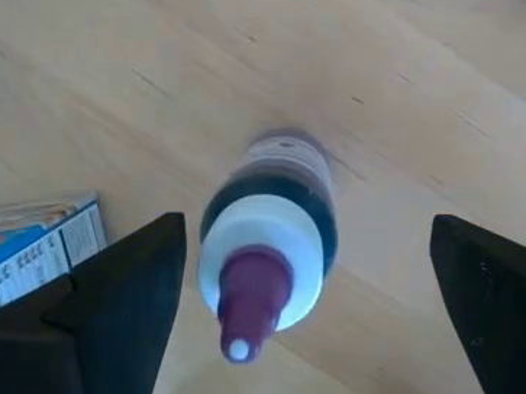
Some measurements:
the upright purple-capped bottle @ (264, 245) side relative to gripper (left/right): left
